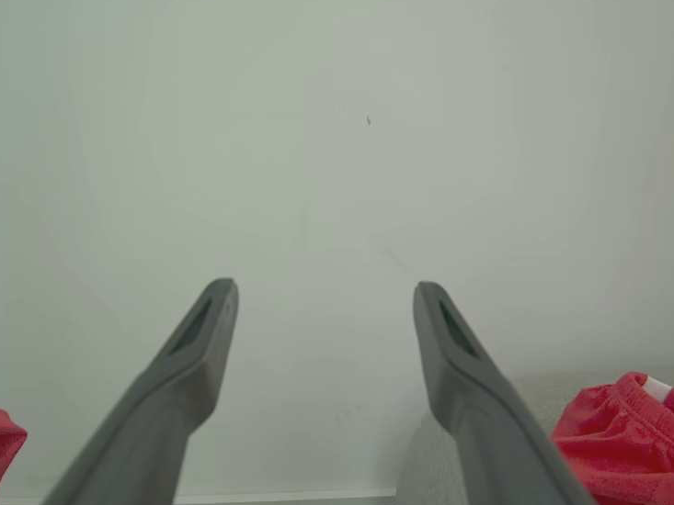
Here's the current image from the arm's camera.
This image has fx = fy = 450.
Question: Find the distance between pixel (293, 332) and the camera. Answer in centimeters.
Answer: 58.7 centimetres.

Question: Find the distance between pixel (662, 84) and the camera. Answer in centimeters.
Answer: 49.1 centimetres.

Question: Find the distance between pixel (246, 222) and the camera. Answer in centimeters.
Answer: 54.4 centimetres.

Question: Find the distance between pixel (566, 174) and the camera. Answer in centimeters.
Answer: 52.2 centimetres.

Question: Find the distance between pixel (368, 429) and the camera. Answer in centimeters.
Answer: 63.2 centimetres.

